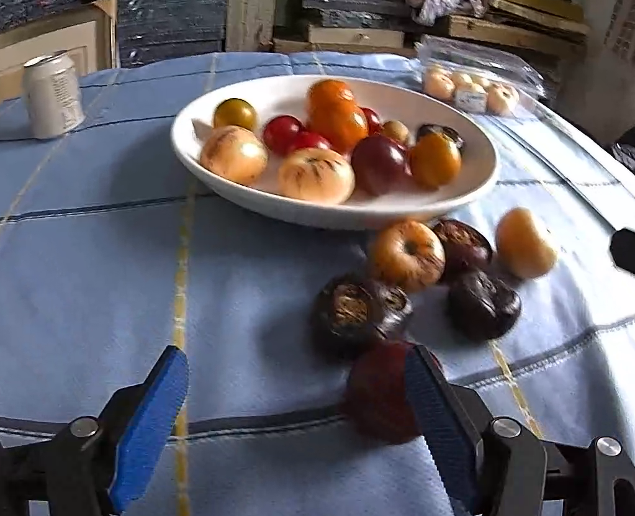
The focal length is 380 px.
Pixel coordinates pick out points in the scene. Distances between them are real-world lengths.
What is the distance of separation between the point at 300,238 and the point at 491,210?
156mm

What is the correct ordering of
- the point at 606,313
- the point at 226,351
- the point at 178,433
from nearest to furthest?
the point at 178,433
the point at 226,351
the point at 606,313

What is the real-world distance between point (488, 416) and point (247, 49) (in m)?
1.40

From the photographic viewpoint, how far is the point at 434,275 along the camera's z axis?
0.618 ft

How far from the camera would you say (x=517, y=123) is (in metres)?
0.43

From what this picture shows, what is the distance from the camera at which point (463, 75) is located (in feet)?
1.53

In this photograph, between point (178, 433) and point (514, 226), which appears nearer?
point (178, 433)

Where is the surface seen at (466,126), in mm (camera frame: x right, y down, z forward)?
(136, -118, 314)

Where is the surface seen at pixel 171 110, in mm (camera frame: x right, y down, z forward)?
(-159, -163, 377)

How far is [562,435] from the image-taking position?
0.470 feet

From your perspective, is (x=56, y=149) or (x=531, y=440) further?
(x=56, y=149)

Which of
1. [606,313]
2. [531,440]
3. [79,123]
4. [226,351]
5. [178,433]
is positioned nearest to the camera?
[531,440]

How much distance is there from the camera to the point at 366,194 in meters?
0.26

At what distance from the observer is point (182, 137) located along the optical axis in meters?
0.26

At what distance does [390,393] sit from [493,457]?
6.3 cm

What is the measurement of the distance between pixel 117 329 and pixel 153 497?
8.7 centimetres

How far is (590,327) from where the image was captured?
193 mm

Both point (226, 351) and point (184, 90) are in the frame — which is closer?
point (226, 351)

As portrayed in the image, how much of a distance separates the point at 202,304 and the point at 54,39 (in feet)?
4.26

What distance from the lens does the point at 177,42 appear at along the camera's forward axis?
111.4 centimetres

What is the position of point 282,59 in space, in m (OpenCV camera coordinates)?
(-0.050, -0.302, 0.526)

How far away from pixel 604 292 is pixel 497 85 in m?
0.36

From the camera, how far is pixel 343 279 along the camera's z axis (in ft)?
0.59
